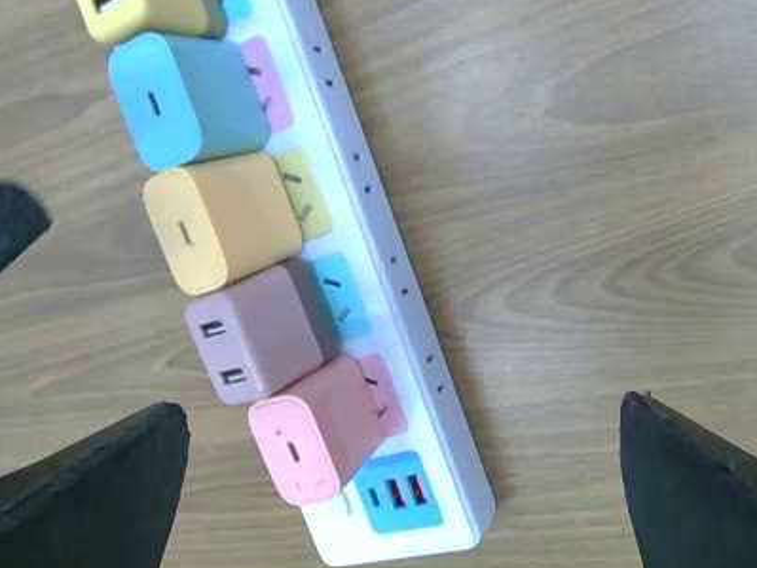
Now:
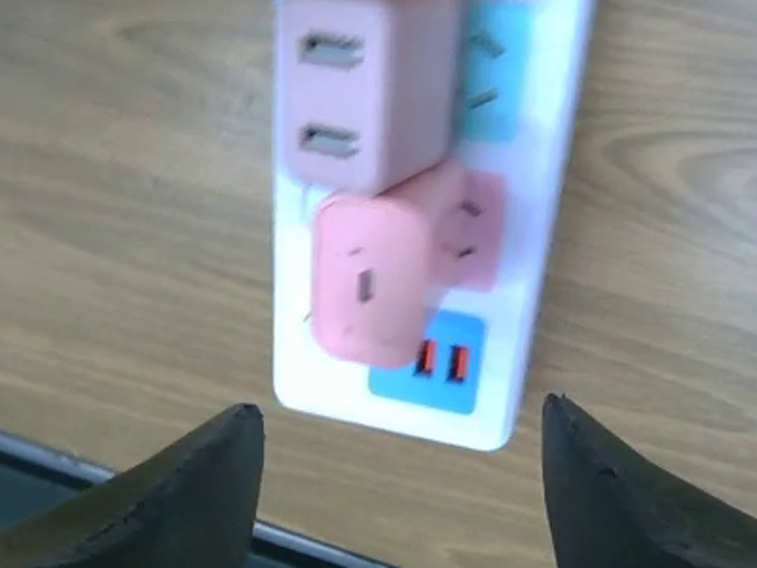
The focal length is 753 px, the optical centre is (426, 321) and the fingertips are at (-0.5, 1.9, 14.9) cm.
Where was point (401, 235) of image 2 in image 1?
[296, 412]
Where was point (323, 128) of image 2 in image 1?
[227, 371]
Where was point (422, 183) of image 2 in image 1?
[313, 377]
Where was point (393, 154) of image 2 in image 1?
[268, 370]
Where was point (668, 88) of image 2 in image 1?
[470, 260]
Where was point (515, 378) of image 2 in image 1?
[460, 487]
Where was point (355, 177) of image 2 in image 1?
[256, 391]
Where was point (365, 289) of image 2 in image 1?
[295, 454]
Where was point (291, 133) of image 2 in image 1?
[216, 380]
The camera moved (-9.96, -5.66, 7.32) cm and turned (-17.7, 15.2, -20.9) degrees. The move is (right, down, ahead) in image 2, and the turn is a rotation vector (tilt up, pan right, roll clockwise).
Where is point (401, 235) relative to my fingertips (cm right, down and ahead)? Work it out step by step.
Same point in image 1: (296, 412)
Lens distortion: small
Without the rotation = (296, 412) rotated by (17.7, -15.2, 20.9) degrees = (90, 80)
Disparity in x = 90 − 401 = -311 px
Pixels from centre = 90 − 426 = -336 px
Depth = (focal length × move right − pixels from centre × move ahead) ÷ disparity = (753 × (-9.96) − (-336) × 7.32) ÷ (-311) = (-7499.88 − (-2459.52)) ÷ (-311) = -5040.36 ÷ (-311) = 16.2 cm
Right of the camera = (x − centre x) × depth ÷ focal length = (401 − 426) × 16.2 ÷ 753 = -0.5 cm
Down from the camera = (y − centre y) × depth ÷ focal length = (235 − 321) × 16.2 ÷ 753 = -1.9 cm
From the fingertips = (right, down, depth) − fingertips = (-0.5, -1.9, 16.2) − (-0.5, 1.9, 14.9) = (0.0, -3.8, 1.3) cm
Between the fingers? no
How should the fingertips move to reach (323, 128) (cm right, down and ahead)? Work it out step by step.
Same point in image 1: (227, 371)
Lens distortion: small
Without the rotation = (227, 371) rotated by (17.7, -15.2, 20.9) degrees = (20, 1)
Disparity in x = 20 − 323 = -303 px
Pixels from centre = 20 − 426 = -406 px
Depth = (focal length × move right − pixels from centre × move ahead) ÷ disparity = (753 × (-9.96) − (-406) × 7.32) ÷ (-303) = (-7499.88 − (-2971.92)) ÷ (-303) = -4527.96 ÷ (-303) = 14.9 cm
Right of the camera = (x − centre x) × depth ÷ focal length = (323 − 426) × 14.9 ÷ 753 = -2.0 cm
Down from the camera = (y − centre y) × depth ÷ focal length = (128 − 321) × 14.9 ÷ 753 = -3.8 cm
From the fingertips = (right, down, depth) − fingertips = (-2.0, -3.8, 14.9) − (-0.5, 1.9, 14.9) = (-1.5, -5.7, 0.0) cm
Between the fingers? no
